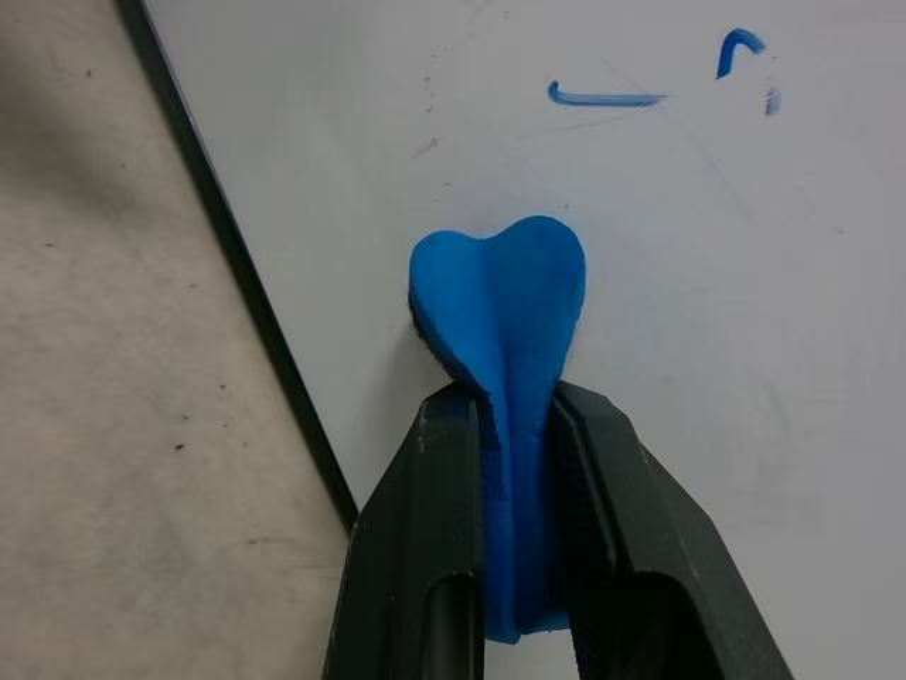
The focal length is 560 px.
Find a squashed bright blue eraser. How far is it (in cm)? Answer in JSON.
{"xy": [496, 301], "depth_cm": 10.3}
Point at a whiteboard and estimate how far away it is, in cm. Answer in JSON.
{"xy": [365, 126], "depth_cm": 12.8}
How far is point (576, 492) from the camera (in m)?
0.071
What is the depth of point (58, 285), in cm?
11.1
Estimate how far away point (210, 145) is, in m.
0.142
